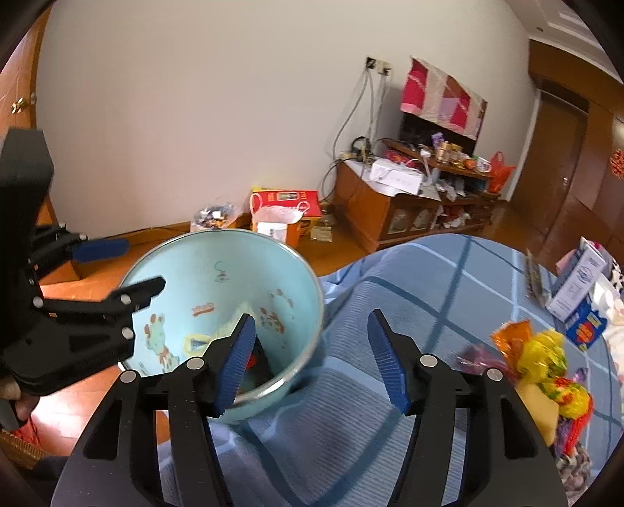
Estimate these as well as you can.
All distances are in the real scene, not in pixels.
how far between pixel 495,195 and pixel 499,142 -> about 113.9 centimetres
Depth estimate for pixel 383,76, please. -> about 109.7 centimetres
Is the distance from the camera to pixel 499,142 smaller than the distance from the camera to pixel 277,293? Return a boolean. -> false
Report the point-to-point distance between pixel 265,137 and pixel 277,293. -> about 106.4 centimetres
